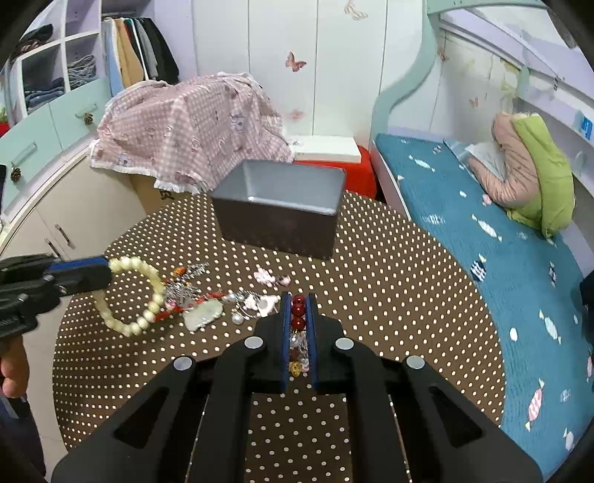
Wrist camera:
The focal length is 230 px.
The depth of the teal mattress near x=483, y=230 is 69.7cm.
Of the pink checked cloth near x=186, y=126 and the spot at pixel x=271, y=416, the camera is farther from the pink checked cloth near x=186, y=126.
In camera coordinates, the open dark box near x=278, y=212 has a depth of 23.2cm.
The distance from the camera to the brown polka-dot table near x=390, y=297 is 22.5cm.
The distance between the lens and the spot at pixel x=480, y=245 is 64.4cm.
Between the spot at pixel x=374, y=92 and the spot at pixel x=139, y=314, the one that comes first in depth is the spot at pixel x=139, y=314.
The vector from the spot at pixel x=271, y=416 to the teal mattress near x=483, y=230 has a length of 96.6cm.
